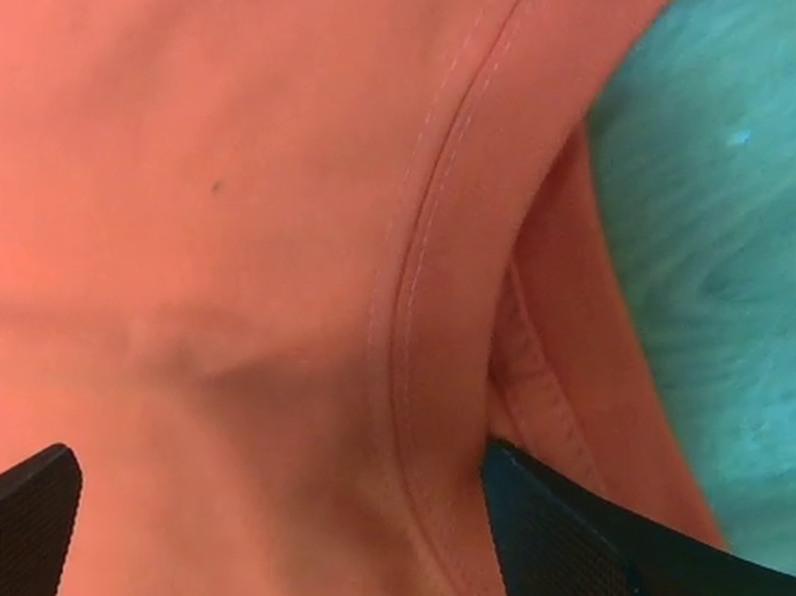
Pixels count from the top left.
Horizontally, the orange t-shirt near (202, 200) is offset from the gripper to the left.
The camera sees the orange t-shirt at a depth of 16.7 cm.
